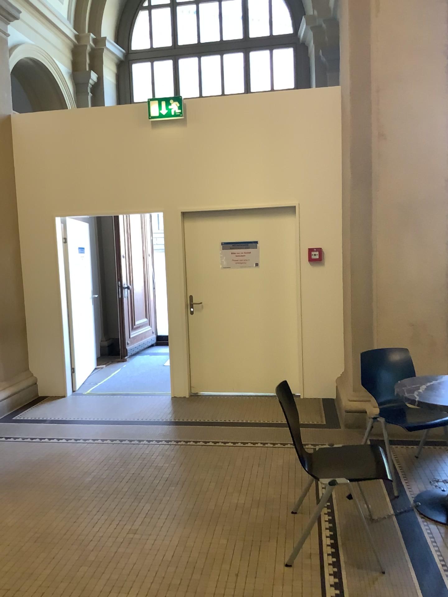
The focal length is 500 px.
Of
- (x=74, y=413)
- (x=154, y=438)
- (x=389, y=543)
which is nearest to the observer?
(x=389, y=543)

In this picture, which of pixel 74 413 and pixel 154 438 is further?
pixel 74 413

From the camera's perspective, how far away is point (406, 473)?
3.33 metres

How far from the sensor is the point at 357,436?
3986 millimetres

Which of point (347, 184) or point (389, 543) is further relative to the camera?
point (347, 184)

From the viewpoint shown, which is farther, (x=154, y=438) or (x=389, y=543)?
(x=154, y=438)

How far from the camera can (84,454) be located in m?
3.87

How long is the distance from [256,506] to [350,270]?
2139mm

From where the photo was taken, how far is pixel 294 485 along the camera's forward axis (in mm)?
3289

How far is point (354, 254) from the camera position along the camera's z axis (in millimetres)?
4230

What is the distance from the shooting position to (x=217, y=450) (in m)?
3.90

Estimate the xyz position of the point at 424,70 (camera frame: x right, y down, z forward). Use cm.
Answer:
(155, -171, 382)

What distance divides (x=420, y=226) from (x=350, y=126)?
1.05 metres

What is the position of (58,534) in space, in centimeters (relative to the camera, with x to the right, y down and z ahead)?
(-92, 135, 278)

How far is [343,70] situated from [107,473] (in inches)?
148

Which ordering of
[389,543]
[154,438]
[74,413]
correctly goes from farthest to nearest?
1. [74,413]
2. [154,438]
3. [389,543]

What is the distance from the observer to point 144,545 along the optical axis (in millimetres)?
2648

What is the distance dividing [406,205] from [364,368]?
1.34 metres

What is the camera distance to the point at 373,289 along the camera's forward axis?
164 inches

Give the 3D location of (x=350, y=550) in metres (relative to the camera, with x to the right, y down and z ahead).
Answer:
(0.65, 1.32, 2.54)

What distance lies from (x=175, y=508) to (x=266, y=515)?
555 mm

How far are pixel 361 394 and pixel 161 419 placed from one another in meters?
1.82

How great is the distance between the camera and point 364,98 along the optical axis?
404 centimetres
